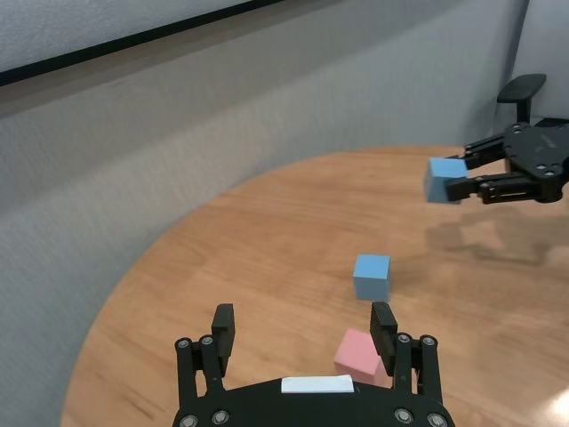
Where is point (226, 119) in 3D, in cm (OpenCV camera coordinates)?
(-8.3, -15.0, 53.6)

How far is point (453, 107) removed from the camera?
1.028 m

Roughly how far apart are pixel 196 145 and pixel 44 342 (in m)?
0.333

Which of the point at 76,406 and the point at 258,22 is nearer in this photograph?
the point at 76,406

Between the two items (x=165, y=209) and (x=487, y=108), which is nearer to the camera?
(x=165, y=209)

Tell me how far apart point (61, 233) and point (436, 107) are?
93.3 cm

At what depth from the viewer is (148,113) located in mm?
457

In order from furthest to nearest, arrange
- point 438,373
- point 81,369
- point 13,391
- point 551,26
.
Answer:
point 551,26 > point 13,391 > point 81,369 > point 438,373

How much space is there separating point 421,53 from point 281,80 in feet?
1.489

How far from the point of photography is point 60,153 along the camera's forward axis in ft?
1.324

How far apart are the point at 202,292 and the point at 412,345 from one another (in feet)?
0.922

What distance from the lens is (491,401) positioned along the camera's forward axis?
229mm

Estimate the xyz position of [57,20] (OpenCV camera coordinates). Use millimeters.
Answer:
(-230, -203, 356)

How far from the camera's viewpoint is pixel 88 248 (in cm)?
45.5

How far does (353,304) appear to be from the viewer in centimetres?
32.1

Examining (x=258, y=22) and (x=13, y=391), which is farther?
(x=258, y=22)

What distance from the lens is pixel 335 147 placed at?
0.726 m

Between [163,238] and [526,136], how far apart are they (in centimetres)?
43.7

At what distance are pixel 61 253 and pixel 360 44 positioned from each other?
2.074 feet

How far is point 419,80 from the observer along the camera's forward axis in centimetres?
86.2

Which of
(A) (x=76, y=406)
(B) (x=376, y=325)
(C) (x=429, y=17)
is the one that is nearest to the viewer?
(B) (x=376, y=325)

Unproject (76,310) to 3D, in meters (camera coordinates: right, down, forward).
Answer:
(-0.275, 0.125, 0.466)

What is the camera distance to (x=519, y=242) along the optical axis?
33.7cm
